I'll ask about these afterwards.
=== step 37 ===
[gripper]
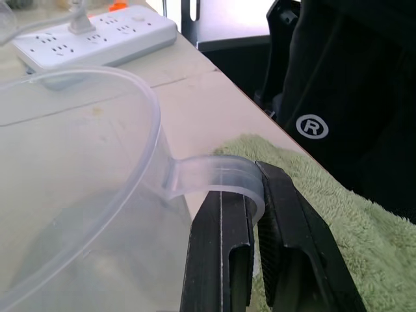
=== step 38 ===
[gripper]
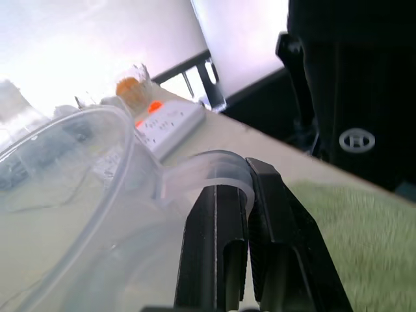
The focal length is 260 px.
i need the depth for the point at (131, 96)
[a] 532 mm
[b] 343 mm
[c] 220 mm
a

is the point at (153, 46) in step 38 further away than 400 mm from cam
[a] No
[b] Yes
b

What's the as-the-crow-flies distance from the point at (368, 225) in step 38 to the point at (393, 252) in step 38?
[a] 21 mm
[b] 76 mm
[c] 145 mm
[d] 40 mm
a

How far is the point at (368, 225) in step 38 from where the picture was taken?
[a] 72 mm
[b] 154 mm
b

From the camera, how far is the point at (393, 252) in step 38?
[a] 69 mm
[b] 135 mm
b

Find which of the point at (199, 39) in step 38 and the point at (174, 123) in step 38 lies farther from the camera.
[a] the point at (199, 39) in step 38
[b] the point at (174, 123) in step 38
a

